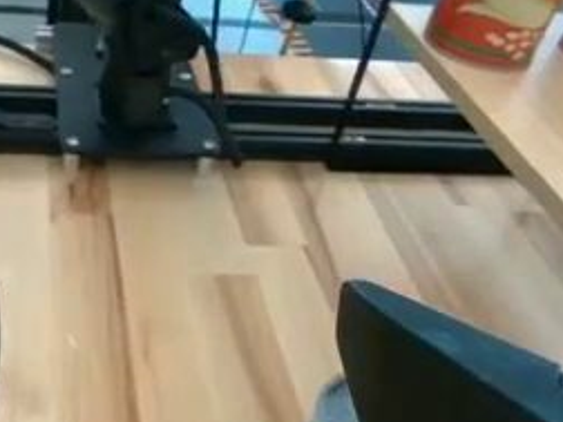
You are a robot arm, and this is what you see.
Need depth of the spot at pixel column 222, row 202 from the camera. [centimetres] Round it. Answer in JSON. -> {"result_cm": 56}
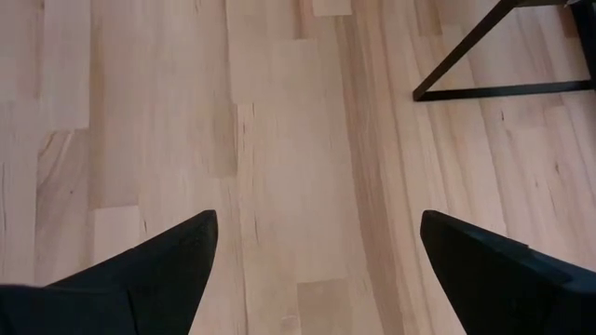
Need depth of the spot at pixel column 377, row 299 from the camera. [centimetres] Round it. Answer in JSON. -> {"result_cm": 28}
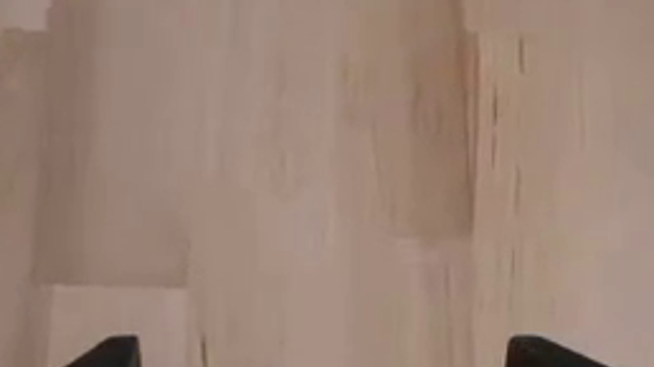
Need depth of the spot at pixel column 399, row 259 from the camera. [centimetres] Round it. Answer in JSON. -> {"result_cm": 27}
